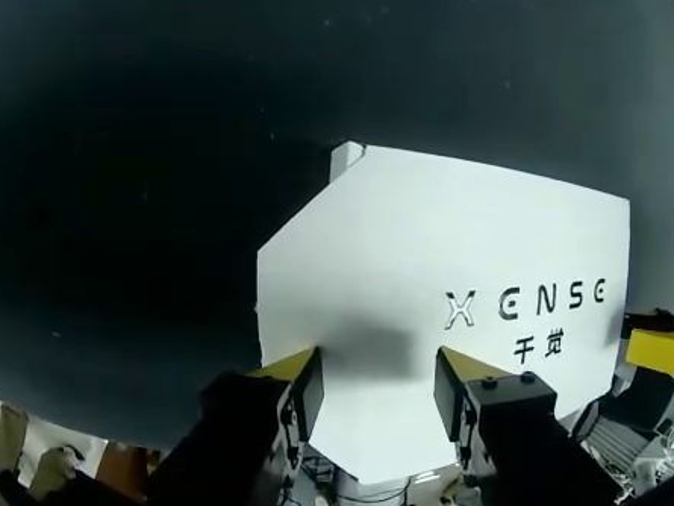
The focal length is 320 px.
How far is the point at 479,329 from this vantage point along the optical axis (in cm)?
12.7

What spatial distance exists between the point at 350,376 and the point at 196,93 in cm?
14.2

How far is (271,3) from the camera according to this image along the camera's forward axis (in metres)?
0.121

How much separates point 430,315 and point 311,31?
143 mm

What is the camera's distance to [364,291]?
0.397 feet

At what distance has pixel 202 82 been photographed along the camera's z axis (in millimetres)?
125

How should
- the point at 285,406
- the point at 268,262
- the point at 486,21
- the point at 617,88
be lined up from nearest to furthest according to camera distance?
the point at 285,406 < the point at 268,262 < the point at 486,21 < the point at 617,88

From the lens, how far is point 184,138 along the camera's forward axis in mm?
130

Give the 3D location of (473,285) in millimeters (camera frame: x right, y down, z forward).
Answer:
(57, 14, 125)

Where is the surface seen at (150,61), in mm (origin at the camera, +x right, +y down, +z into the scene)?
(-95, -90, 116)

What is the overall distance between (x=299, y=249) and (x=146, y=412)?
0.493 ft

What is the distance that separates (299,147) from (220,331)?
0.323 feet

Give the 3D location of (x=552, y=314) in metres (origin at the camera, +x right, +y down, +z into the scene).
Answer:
(0.116, 0.035, 0.144)

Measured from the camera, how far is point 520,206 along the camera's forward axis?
133mm

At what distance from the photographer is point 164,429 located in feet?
0.519

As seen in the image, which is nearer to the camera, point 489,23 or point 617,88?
point 489,23

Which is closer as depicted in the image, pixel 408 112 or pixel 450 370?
pixel 450 370

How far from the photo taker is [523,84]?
0.515 ft

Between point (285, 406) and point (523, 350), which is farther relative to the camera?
point (523, 350)

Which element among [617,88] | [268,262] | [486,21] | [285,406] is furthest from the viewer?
[617,88]

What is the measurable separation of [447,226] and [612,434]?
6.278ft

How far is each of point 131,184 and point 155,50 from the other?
0.218 ft

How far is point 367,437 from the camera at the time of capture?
0.121 m
